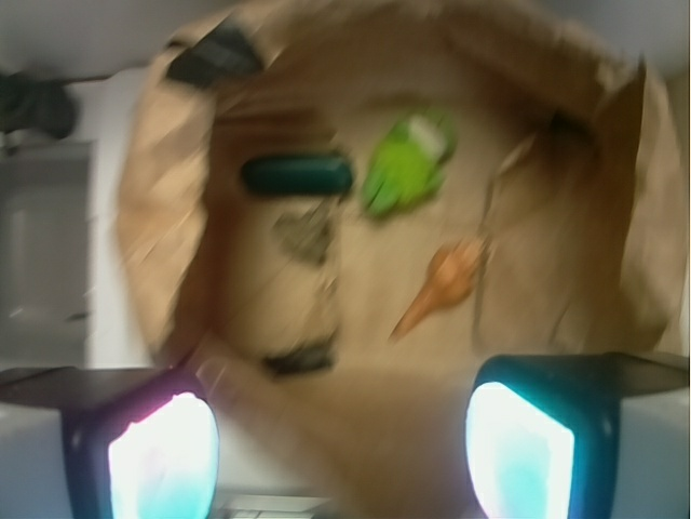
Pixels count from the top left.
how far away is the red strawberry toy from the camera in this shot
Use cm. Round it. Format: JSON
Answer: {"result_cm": null}
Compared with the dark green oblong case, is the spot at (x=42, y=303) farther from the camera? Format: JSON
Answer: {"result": true}
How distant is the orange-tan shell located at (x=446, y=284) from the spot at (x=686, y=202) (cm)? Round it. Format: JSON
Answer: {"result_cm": 12}
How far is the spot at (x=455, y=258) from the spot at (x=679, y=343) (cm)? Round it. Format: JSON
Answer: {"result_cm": 12}
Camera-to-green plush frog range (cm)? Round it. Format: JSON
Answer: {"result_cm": 21}
